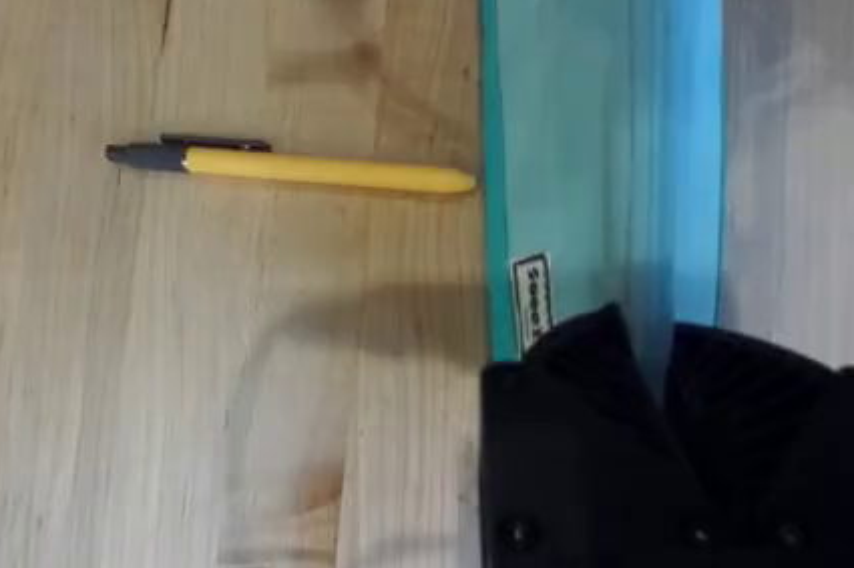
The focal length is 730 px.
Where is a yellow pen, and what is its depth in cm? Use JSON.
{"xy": [191, 155], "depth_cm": 28.8}
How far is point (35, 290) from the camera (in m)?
0.29
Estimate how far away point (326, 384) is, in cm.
28.3
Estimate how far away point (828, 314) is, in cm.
27.7
